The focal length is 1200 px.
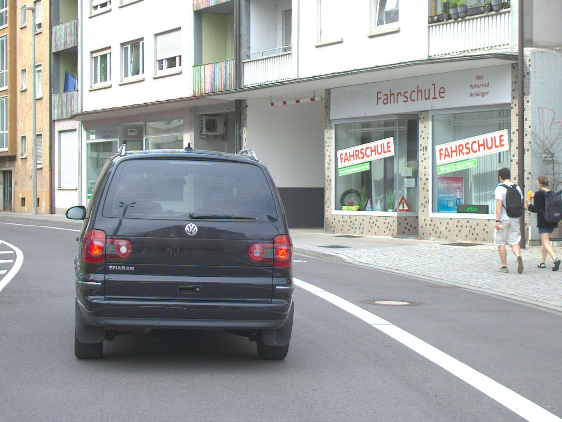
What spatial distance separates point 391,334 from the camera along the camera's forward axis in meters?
11.8

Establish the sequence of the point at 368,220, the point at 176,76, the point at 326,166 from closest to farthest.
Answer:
the point at 368,220
the point at 326,166
the point at 176,76

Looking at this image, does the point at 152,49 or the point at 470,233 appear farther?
the point at 152,49

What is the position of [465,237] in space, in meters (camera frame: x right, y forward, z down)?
(4.10, 26.78, 0.58)

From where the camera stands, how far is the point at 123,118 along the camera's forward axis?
44.6 m

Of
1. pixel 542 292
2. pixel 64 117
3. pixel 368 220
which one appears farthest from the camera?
pixel 64 117

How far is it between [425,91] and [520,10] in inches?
141

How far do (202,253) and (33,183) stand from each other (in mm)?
46376

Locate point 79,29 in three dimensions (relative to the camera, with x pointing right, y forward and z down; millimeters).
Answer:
(-8080, 48379, -7242)

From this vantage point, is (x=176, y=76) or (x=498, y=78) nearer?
(x=498, y=78)

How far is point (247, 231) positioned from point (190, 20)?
31494mm

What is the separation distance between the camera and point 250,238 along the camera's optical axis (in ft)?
28.9

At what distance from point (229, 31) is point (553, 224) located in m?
20.5

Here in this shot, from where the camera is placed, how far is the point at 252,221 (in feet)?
29.2

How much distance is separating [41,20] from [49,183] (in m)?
7.50

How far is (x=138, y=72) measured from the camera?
4363cm

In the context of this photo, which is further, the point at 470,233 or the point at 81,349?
the point at 470,233

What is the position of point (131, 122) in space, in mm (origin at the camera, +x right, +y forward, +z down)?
(-5455, 43858, -3198)

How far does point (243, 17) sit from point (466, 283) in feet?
71.4

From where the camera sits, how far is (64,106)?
50001 mm

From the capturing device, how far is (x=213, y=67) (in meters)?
37.7

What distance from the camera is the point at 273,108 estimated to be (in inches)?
1394

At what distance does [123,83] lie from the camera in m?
44.5
